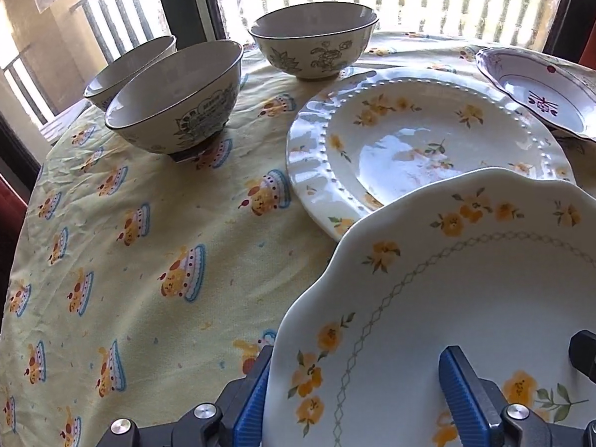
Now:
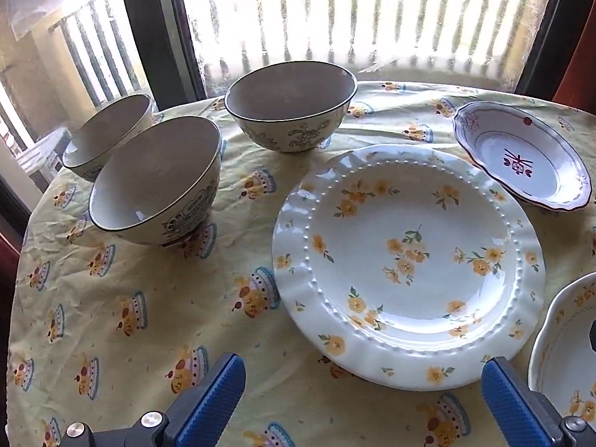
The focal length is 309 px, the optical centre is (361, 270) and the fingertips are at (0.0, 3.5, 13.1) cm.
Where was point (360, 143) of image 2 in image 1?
[382, 70]
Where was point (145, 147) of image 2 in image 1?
[165, 68]
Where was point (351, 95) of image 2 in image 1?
[373, 20]
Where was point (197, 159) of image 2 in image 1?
[215, 66]
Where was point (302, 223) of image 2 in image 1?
[320, 122]
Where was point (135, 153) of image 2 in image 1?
[153, 73]
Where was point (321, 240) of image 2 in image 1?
[339, 140]
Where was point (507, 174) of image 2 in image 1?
[532, 107]
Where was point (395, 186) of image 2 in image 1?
[417, 104]
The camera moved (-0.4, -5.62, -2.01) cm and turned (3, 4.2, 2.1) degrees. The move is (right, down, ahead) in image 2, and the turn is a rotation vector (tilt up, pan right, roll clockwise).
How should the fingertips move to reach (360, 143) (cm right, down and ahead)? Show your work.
Match in image 1: (382, 70)
Lens distortion: too large to triangulate
Depth ≈ 30.7 cm
Right of the camera ≈ 0.0 cm
Down from the camera ≈ -13.4 cm
Offset = (right, down, depth) − fingertips = (0.0, -13.4, 30.7) − (0.0, 3.5, 13.1) = (0.0, -16.9, 17.6) cm
Is that point where the fingertips would close? no
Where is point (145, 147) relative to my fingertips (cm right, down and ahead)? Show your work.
Match in image 1: (165, 68)
Lens distortion: too large to triangulate
Depth ≈ 21.3 cm
Right of the camera ≈ -19.6 cm
Down from the camera ≈ -11.2 cm
Offset = (right, down, depth) − fingertips = (-19.6, -11.2, 21.3) − (0.0, 3.5, 13.1) = (-19.6, -14.7, 8.2) cm
Is that point where the fingertips would close? no
